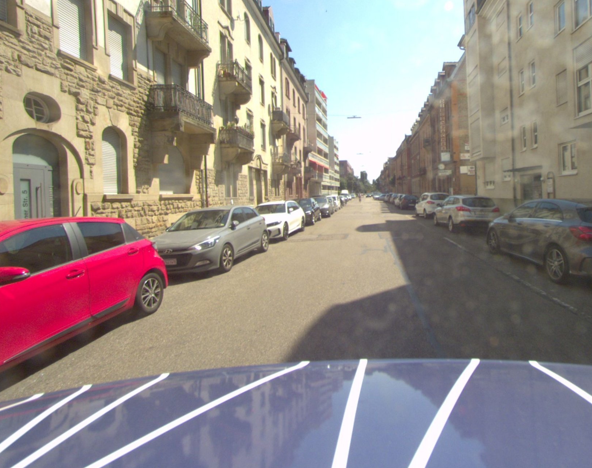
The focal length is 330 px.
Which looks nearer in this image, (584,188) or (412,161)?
(584,188)

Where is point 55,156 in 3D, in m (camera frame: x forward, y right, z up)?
(9.39, -5.72, 2.00)

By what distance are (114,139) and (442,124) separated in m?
26.3

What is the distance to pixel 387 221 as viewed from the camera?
18.6m

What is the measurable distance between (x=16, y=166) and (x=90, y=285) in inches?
236

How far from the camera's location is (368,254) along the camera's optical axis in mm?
9017

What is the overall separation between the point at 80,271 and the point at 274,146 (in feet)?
84.8

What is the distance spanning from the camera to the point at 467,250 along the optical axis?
883 centimetres

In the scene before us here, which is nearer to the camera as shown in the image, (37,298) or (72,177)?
(37,298)

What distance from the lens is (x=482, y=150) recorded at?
17.7 meters

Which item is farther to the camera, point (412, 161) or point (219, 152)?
point (412, 161)

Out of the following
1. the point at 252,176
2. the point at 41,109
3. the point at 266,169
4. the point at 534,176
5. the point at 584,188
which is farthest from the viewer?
the point at 266,169

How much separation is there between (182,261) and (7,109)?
4888 millimetres

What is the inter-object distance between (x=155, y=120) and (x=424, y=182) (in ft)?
146

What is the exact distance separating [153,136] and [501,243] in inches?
456

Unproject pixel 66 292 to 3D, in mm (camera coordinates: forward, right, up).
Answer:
(4093, -2282, -561)

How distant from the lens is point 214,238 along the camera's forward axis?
782 cm

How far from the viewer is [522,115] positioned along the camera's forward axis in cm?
1368

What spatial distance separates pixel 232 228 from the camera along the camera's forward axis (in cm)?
827

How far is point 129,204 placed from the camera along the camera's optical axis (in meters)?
11.5

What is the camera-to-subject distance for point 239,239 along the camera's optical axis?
8.57 m

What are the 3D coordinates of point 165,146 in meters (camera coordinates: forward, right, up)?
(12.35, -4.34, 3.06)

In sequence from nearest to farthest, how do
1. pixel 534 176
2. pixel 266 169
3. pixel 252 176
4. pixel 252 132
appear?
pixel 534 176 < pixel 252 132 < pixel 252 176 < pixel 266 169
